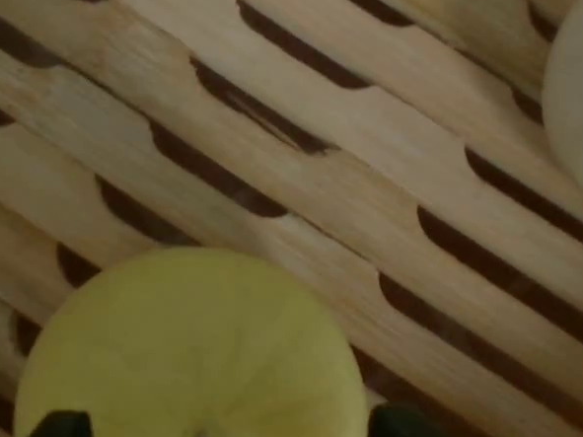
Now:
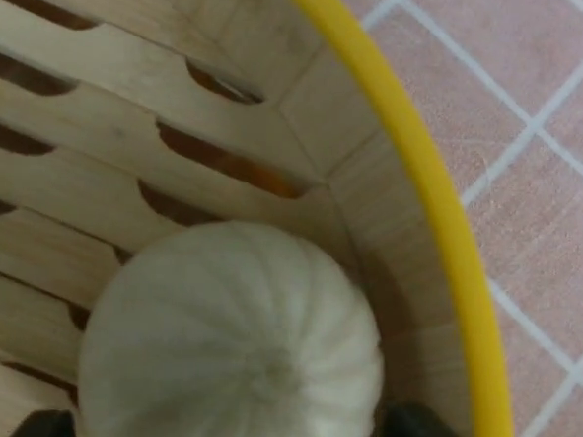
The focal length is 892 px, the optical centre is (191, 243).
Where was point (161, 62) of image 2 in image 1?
out of view
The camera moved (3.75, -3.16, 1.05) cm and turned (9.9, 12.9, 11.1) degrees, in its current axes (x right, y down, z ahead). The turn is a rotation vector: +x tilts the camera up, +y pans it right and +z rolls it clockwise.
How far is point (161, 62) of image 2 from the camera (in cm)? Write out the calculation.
Match in image 1: out of view, so can't triangulate
Depth ≈ 18.4 cm
